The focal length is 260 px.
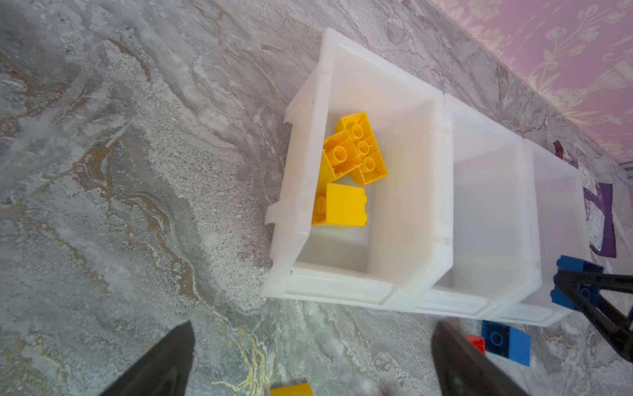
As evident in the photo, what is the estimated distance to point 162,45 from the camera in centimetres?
20.7

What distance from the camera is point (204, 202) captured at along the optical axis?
20.4 centimetres

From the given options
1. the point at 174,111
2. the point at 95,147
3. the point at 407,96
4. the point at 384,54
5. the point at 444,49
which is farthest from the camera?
the point at 444,49

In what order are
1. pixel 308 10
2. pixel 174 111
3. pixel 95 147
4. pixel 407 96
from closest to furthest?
1. pixel 95 147
2. pixel 174 111
3. pixel 407 96
4. pixel 308 10

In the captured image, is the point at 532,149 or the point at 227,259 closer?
the point at 227,259

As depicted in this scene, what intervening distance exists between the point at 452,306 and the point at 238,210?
215 mm

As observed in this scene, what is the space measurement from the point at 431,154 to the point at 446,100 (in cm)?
5.3

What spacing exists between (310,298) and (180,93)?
18.4 centimetres

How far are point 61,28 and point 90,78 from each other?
37 millimetres

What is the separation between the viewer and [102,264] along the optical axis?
171mm

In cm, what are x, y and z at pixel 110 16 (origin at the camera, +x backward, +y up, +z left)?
(-19.3, 13.1, 15.9)

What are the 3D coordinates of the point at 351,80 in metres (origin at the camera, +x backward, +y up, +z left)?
(-0.217, 0.093, -0.029)

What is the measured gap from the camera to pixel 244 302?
0.208 m

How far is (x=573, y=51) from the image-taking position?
1.420ft

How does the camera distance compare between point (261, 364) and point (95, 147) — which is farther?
point (261, 364)

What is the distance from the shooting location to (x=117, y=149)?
0.184 metres

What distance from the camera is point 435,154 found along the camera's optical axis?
215 millimetres

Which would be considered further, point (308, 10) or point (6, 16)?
point (308, 10)

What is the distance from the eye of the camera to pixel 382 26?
0.328 meters

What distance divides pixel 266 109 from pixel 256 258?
4.98 inches

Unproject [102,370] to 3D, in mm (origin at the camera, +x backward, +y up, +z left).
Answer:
(-165, -101, 134)

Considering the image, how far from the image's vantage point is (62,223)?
0.165 meters

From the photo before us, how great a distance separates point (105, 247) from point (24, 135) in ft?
0.273
